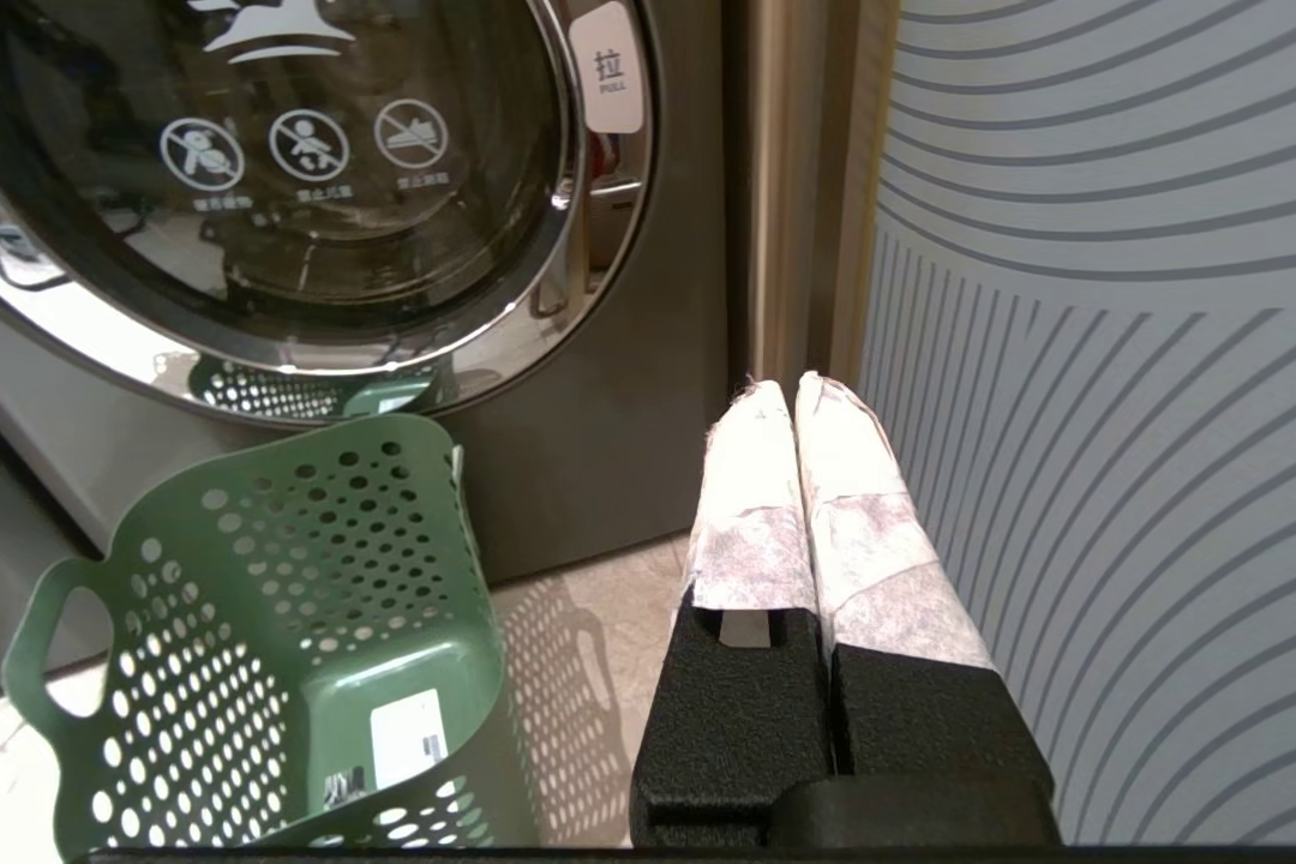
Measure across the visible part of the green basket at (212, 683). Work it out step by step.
Physical size ≈ 43.5 cm
Edge pixels: (32, 723), (493, 621)
Size in the image = √((493 - 32)² + (723 - 621)²) = 472 px
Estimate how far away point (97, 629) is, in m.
0.862
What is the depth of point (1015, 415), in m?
0.296
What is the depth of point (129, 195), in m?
0.576
